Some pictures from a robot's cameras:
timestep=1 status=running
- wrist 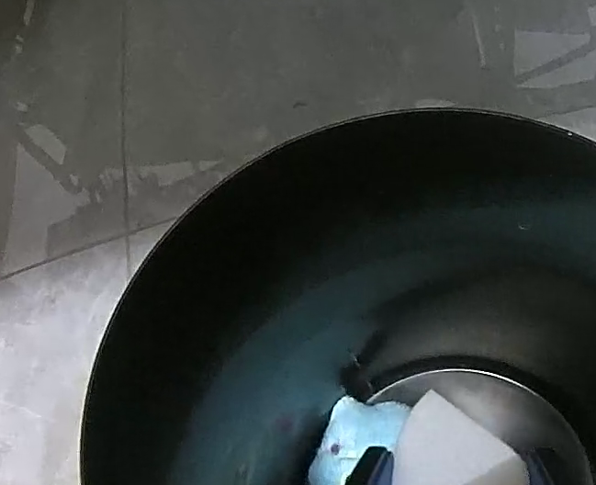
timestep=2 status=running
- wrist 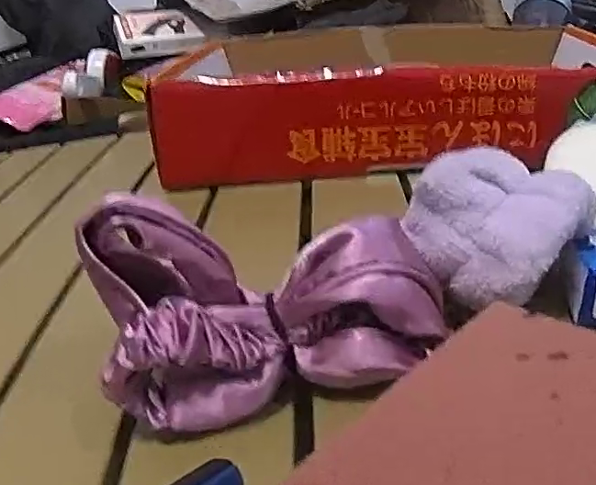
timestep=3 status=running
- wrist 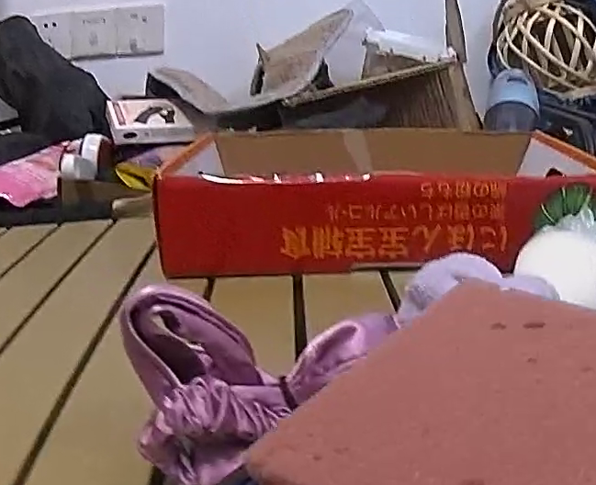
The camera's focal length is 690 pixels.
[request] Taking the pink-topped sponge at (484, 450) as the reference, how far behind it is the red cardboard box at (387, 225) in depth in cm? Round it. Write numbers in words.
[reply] Thirty-four centimetres.
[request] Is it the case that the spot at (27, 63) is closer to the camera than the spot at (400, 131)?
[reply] No.
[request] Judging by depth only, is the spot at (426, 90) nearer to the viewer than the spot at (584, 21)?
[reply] Yes.
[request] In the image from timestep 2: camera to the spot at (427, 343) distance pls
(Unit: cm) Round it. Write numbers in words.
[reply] Twenty-one centimetres.
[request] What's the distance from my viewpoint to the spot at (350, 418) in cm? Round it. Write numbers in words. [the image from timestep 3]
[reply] Fourteen centimetres.
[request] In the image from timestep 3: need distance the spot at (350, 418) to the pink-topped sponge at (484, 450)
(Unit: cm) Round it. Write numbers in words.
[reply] Three centimetres.
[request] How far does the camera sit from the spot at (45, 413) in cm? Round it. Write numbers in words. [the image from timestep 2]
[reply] Twenty-three centimetres.
